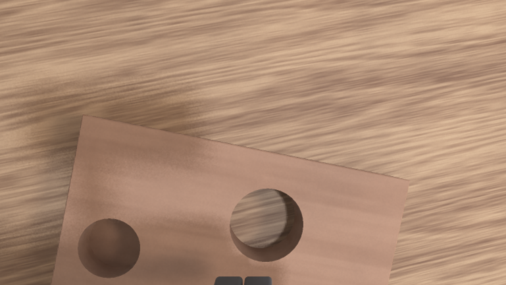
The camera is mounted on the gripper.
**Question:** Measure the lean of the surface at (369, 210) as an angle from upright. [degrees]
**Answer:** 90

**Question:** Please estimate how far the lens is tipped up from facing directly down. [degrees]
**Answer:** 4

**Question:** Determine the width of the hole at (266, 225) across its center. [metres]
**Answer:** 0.03

